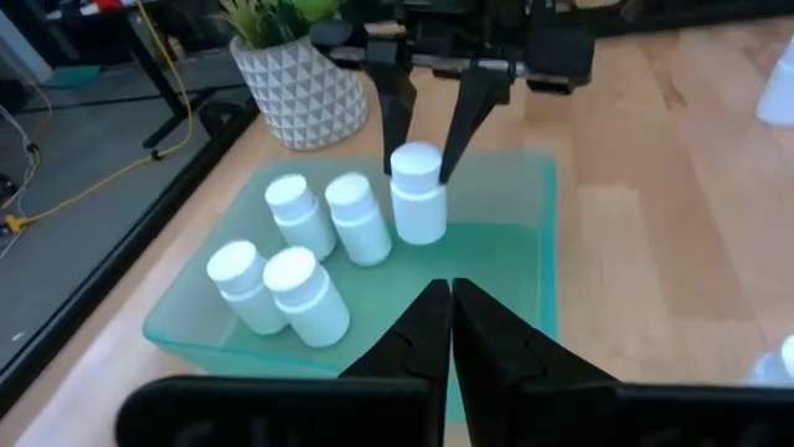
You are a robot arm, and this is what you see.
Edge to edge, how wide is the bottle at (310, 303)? roughly 3.7 centimeters
